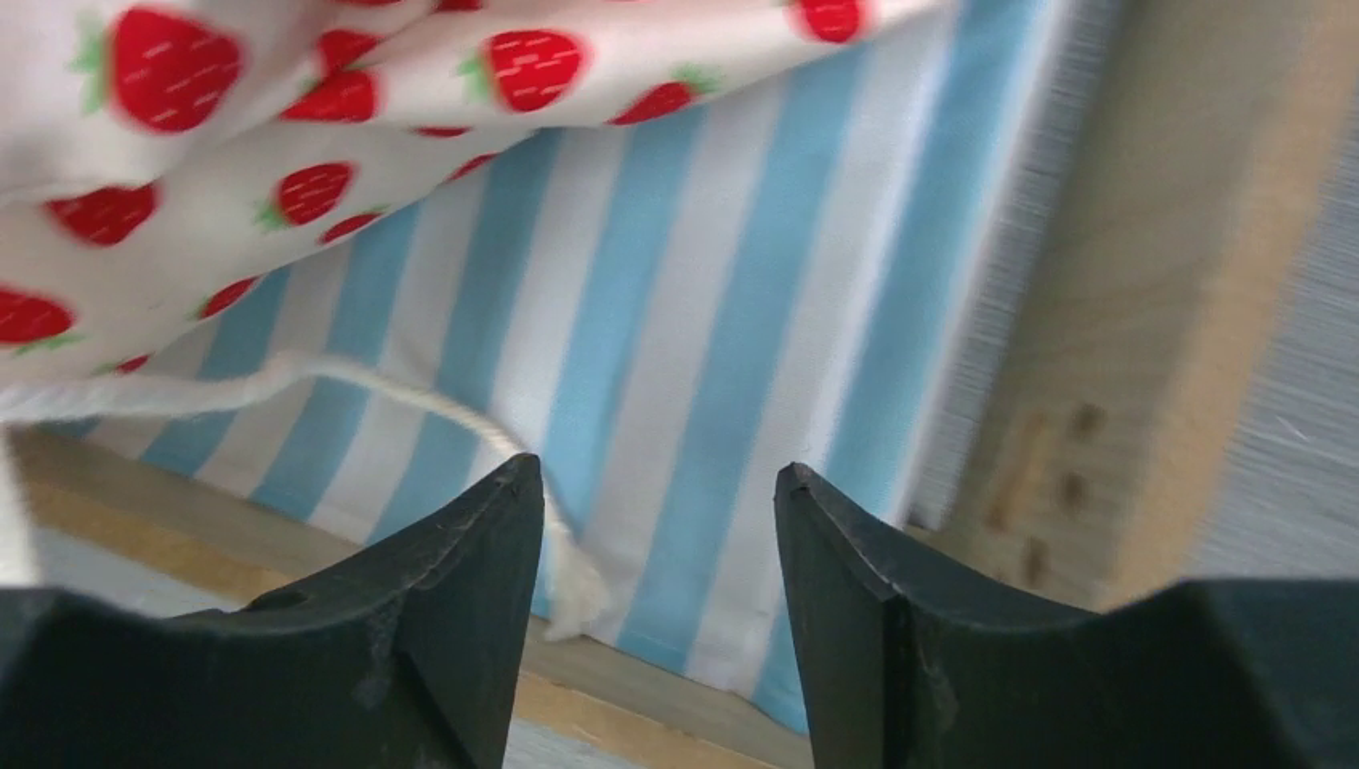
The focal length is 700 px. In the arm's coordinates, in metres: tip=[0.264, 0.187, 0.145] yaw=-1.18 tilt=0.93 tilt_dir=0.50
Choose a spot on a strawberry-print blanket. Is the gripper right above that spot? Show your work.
Strawberry-print blanket: pixel (228, 127)
Where the gripper would land: (681, 466)
Offset right in the picture: about -0.051 m
Offset up in the picture: about 0.053 m
Picture right, in the arm's axes = (cos(yaw), sin(yaw)) = (cos(-1.18), sin(-1.18)) = (0.381, -0.925)
Picture up, in the arm's axes = (-sin(yaw), cos(yaw)) = (0.925, 0.381)
Move = offset right * picture right + offset up * picture up = -0.051 * (0.381, -0.925) + 0.053 * (0.925, 0.381) = (0.030, 0.067) m
Goal = tip + move = (0.264, 0.187) + (0.030, 0.067) = (0.294, 0.254) m
Length of the move = sqrt(0.030^2 + 0.067^2) = 0.073 m
Lined up (within 0.02 m)? 0.073 >= 0.02, so no
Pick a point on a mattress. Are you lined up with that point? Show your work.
Mattress: pixel (710, 287)
Where the gripper would land: (681, 466)
Offset right in the picture: about 0.008 m
Offset up in the picture: about 0.049 m
Picture right, in the arm's axes = (cos(yaw), sin(yaw)) = (cos(-1.18), sin(-1.18)) = (0.381, -0.925)
Picture up, in the arm's axes = (-sin(yaw), cos(yaw)) = (0.925, 0.381)
Move = offset right * picture right + offset up * picture up = 0.008 * (0.381, -0.925) + 0.049 * (0.925, 0.381) = (0.048, 0.011) m
Goal = tip + move = (0.264, 0.187) + (0.048, 0.011) = (0.312, 0.198) m
Length of the move = sqrt(0.048^2 + 0.011^2) = 0.049 m
Lined up (within 0.02 m)? 0.049 >= 0.02, so no
